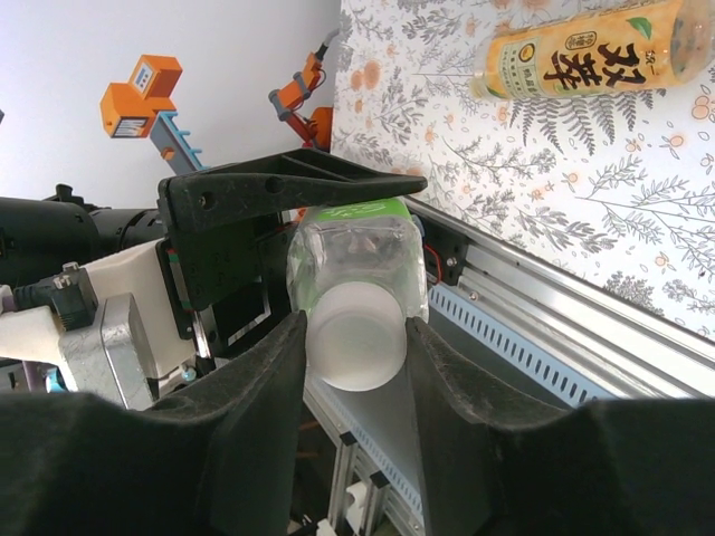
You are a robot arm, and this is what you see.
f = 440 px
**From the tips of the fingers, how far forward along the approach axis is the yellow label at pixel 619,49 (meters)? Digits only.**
0.237

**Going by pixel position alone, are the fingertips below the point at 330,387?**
no

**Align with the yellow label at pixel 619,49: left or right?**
right

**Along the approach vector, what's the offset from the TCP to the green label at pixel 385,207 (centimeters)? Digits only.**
6.5

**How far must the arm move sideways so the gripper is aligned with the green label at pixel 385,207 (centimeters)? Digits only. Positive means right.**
1.3

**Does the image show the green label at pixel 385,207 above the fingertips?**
yes

